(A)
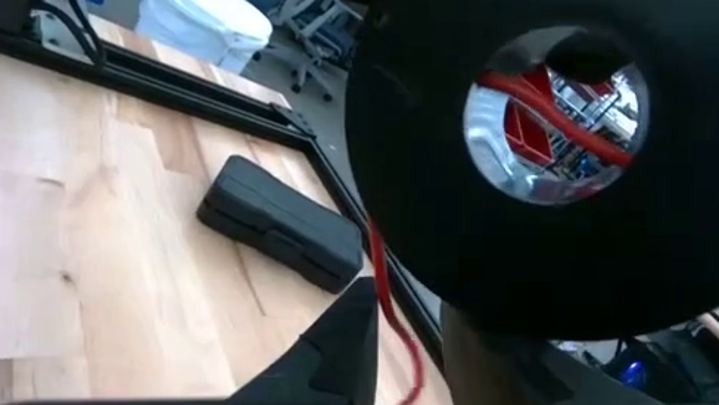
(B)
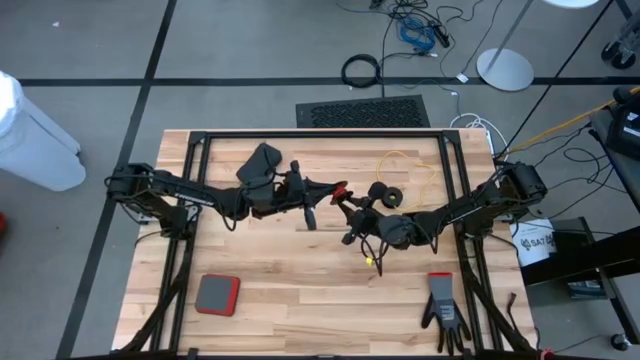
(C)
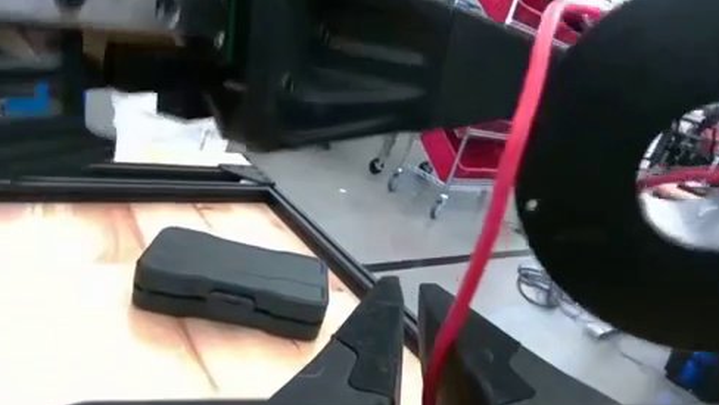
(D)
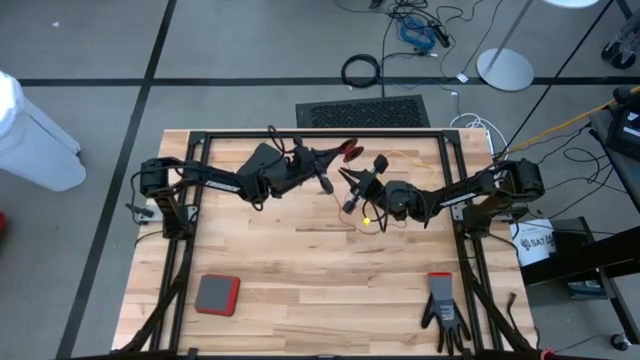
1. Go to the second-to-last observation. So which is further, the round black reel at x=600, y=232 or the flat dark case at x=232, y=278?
the flat dark case
